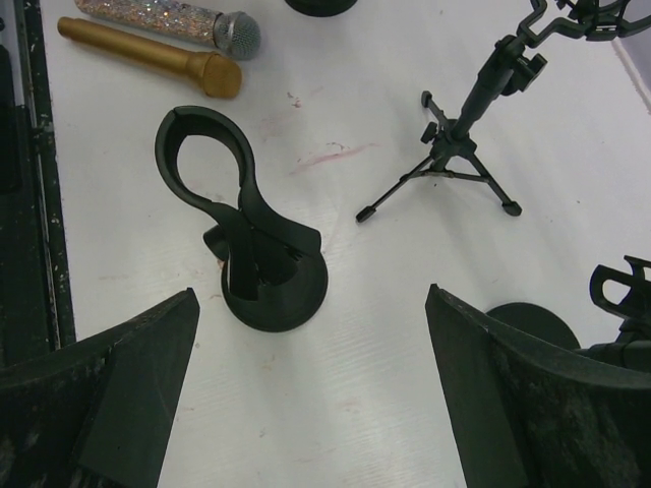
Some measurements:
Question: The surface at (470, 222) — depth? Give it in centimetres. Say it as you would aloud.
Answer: Forty-four centimetres

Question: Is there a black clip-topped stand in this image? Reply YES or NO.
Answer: YES

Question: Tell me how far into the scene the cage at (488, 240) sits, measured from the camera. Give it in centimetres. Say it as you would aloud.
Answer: Not in view

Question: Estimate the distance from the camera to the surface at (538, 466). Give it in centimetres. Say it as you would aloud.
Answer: Seven centimetres

